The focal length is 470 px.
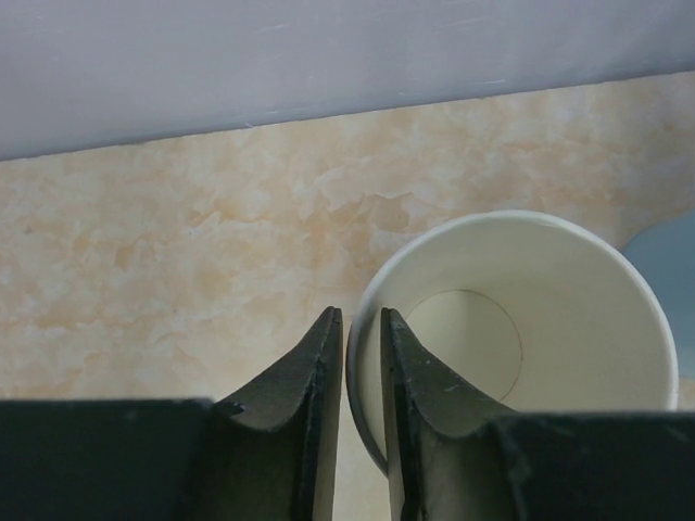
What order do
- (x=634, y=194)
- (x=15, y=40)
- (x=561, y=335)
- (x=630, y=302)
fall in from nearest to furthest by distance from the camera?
(x=630, y=302), (x=561, y=335), (x=15, y=40), (x=634, y=194)

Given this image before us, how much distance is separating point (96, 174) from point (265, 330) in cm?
18.6

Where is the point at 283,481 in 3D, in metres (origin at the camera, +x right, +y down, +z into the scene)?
(-0.007, 0.024, 0.051)

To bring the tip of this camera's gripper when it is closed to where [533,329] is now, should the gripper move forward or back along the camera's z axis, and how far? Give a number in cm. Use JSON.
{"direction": "forward", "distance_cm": 3.4}

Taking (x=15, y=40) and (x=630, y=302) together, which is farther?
(x=15, y=40)

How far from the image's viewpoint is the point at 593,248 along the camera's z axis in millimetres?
133

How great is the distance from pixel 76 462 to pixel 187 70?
0.315 metres

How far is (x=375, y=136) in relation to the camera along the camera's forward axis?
34.6 cm

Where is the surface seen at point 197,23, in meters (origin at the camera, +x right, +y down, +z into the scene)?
(-0.084, -0.132, 0.262)

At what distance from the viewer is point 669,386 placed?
121 millimetres

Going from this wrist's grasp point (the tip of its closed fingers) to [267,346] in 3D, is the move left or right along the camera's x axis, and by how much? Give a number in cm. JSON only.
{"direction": "left", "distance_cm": 6.0}

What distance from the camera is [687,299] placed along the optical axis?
0.225m

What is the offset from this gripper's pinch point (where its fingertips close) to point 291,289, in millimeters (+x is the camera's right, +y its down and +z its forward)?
(-44, 1, 187)

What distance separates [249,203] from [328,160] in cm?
6.7

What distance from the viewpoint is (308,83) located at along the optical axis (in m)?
0.326

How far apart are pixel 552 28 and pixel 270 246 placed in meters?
0.234

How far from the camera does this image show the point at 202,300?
344 millimetres

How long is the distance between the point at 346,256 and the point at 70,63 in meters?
0.210

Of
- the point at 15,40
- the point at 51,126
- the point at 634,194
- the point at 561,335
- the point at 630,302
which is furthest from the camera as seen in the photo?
the point at 51,126

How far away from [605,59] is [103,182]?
1.247 feet

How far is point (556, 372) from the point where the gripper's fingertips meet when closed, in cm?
8.1

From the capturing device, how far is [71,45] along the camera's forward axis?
0.888ft

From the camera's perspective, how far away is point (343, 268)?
0.333m

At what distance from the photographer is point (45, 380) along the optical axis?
35.1cm

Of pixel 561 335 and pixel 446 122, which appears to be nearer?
pixel 561 335

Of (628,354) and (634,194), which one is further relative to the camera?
(634,194)

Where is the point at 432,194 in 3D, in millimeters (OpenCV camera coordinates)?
(61, -47, 333)
